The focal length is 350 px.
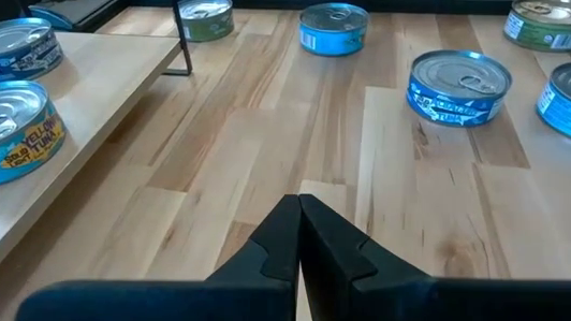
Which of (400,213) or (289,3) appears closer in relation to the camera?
(400,213)

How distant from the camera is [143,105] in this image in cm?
36.6

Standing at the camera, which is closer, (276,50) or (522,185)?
(522,185)

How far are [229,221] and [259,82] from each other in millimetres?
191

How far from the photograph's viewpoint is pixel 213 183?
284 mm

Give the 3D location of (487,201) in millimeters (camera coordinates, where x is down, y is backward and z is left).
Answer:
(30, -261, -148)

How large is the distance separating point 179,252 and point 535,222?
0.807ft

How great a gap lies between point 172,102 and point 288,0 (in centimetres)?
27.3

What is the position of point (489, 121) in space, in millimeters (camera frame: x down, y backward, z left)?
(-36, -325, -187)

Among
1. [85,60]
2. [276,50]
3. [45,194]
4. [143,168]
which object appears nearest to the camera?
[45,194]

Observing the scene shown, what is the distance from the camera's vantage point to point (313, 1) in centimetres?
52.0

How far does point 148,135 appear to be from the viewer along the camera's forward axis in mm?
330

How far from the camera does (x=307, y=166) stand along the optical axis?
0.29 m

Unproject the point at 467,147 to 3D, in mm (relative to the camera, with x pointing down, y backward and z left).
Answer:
(-11, -303, -155)

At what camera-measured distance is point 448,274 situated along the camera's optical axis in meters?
0.22

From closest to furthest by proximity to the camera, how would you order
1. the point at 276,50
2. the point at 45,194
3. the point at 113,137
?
the point at 45,194 < the point at 113,137 < the point at 276,50

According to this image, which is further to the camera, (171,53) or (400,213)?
(171,53)

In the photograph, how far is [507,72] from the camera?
1.057ft

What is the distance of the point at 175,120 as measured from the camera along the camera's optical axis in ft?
1.13

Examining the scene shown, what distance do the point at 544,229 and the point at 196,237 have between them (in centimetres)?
23.9

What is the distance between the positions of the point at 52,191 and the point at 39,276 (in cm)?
5.8

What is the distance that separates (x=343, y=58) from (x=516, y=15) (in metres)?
0.21

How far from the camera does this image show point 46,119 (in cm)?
23.9
